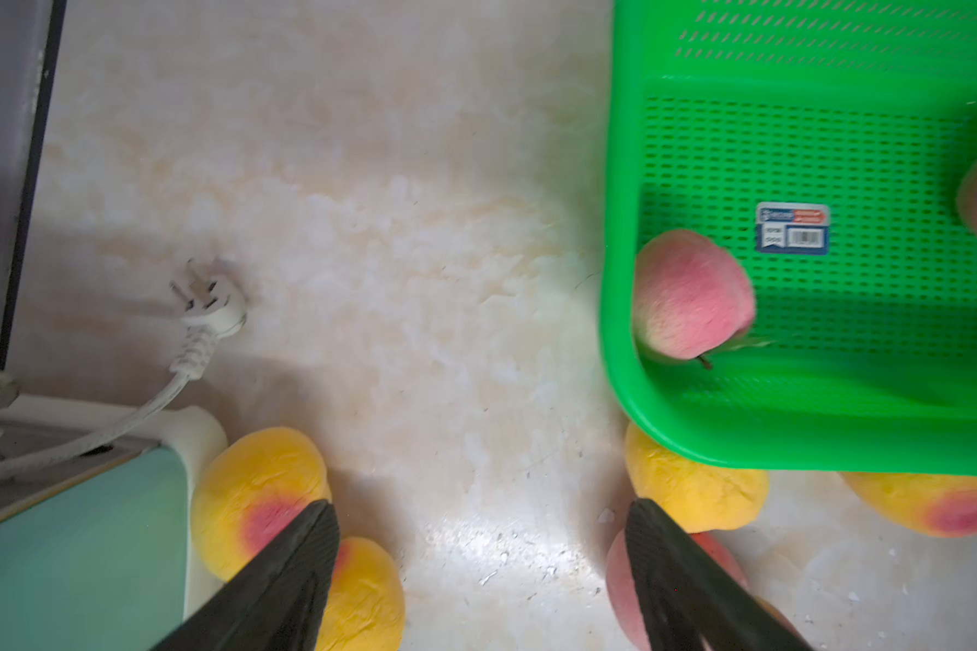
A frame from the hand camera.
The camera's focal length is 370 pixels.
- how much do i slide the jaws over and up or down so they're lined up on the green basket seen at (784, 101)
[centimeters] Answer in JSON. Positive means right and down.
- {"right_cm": 22.3, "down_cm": -9.8}
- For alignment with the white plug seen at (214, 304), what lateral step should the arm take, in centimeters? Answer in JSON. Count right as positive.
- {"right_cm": -16.5}
